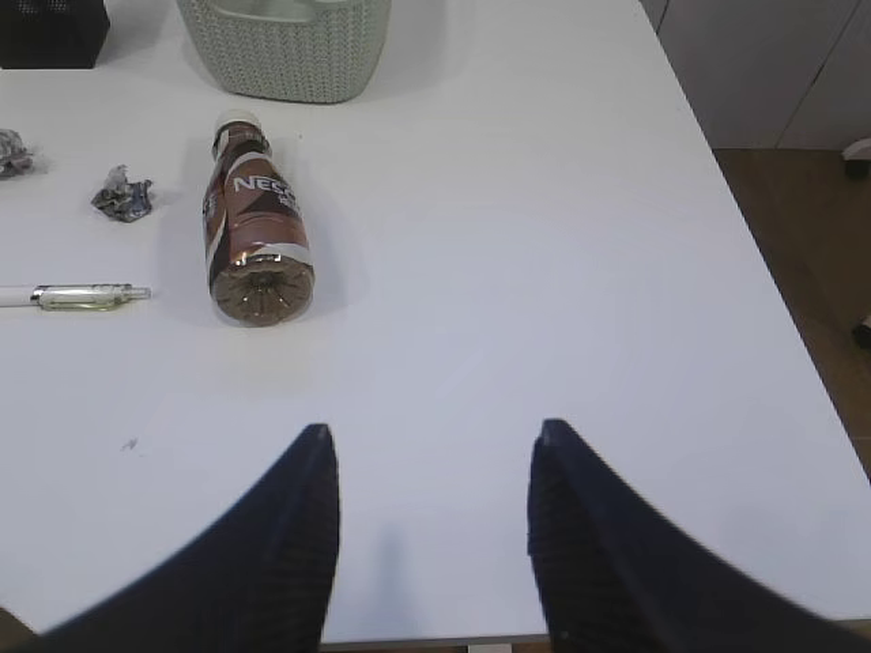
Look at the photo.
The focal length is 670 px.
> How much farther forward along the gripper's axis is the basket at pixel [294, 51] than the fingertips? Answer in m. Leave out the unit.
0.420
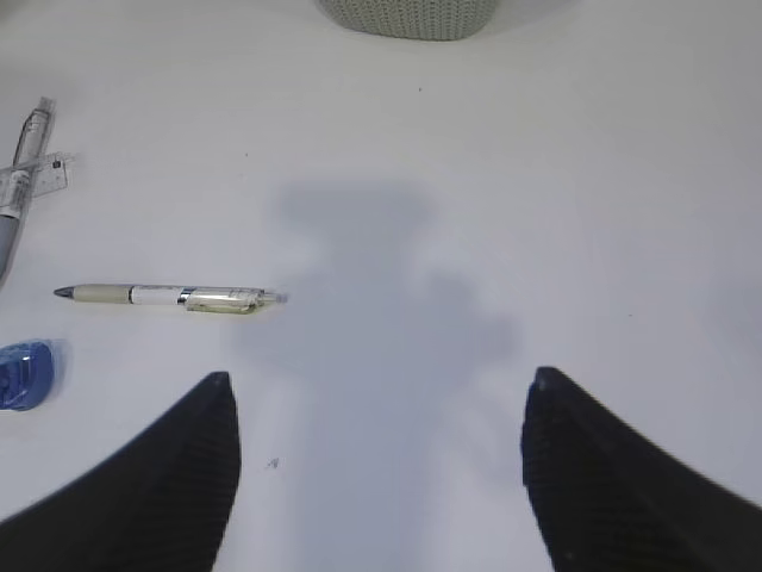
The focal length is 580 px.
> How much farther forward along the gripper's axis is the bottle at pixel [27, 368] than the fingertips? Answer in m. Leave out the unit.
0.206
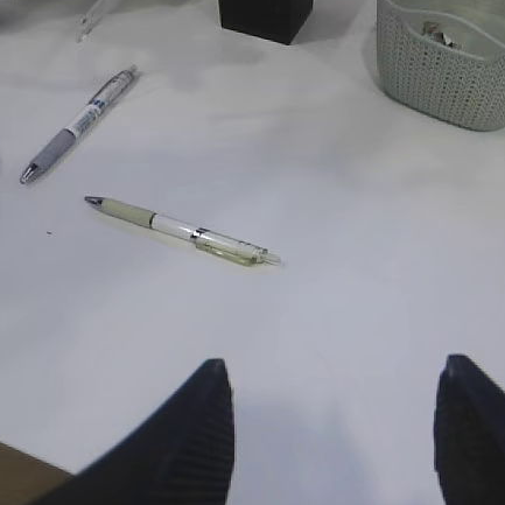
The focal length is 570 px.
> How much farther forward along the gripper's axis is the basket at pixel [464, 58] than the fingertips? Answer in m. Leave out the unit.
0.354
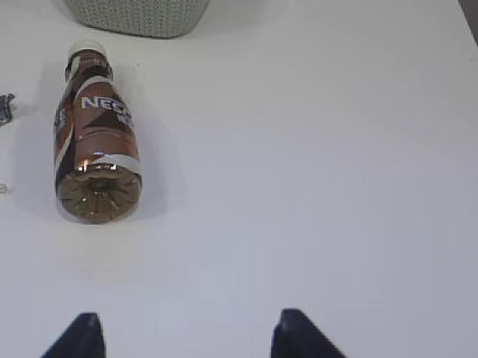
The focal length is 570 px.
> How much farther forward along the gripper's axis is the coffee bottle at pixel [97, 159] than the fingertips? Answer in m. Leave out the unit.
0.245
